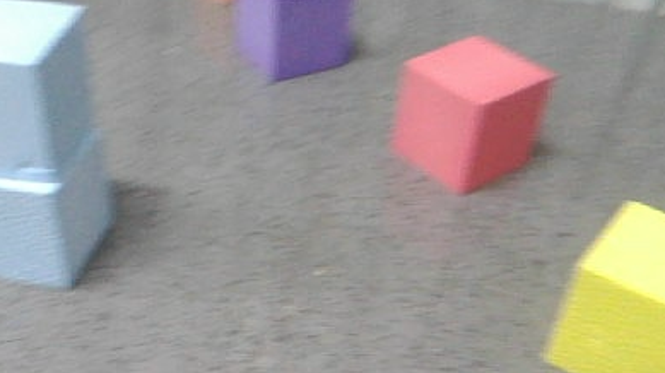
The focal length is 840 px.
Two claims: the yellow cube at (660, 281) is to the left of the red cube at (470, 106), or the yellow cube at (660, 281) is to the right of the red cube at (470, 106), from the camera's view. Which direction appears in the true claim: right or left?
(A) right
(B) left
(A)
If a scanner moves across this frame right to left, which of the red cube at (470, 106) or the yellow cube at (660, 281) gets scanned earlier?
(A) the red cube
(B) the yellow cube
(B)
